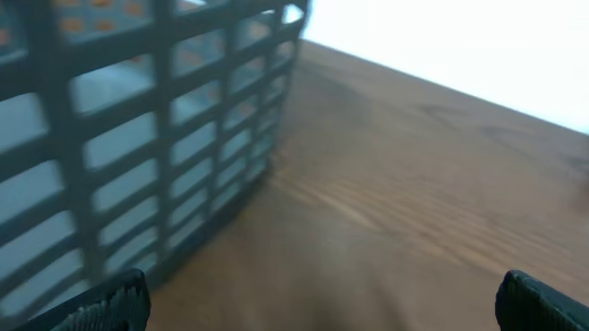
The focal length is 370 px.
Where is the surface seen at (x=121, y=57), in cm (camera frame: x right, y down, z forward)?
(-5.0, -3.2, 11.0)

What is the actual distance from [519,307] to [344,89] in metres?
0.44

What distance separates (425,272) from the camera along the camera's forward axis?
0.28 m

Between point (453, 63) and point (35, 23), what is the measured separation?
1.849 ft

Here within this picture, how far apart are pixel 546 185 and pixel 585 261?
0.11 m

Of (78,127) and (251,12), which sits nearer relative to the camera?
(78,127)

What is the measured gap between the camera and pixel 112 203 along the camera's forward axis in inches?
5.68

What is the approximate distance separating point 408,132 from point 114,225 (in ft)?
1.19

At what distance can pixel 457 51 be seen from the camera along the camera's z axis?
20.97 inches

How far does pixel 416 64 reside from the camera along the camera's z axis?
0.57m

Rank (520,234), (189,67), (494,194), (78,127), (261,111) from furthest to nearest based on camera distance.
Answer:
(494,194), (520,234), (261,111), (189,67), (78,127)

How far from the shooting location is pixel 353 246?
291 millimetres

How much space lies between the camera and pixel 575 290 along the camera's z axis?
0.29 metres

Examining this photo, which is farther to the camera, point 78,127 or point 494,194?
point 494,194

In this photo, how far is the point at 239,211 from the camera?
11.93 inches

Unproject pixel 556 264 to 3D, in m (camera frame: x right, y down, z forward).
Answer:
(0.231, 0.088, 0.306)

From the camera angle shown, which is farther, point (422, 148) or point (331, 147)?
point (422, 148)

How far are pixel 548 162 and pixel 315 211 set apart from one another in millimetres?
328

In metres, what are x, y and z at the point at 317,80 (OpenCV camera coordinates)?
(0.032, -0.117, 0.507)

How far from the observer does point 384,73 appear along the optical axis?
56.1 cm

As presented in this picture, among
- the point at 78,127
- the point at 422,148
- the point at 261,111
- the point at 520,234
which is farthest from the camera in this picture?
the point at 422,148

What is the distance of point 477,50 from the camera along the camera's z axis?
52.1 centimetres

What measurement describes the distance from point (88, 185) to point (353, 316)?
0.19m
